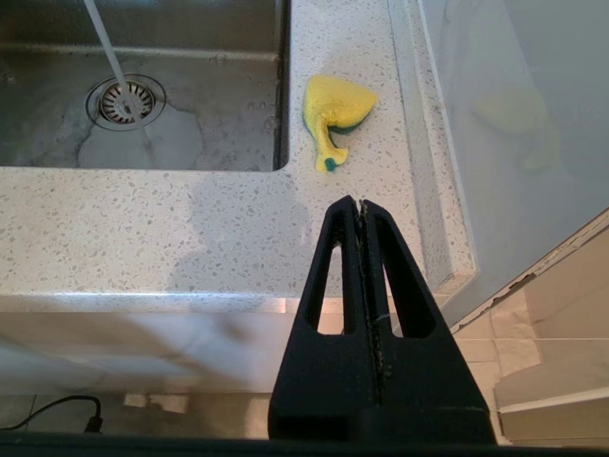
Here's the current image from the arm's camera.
depth reading for the point at 195,51: 66.9cm
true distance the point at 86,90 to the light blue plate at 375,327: not in frame
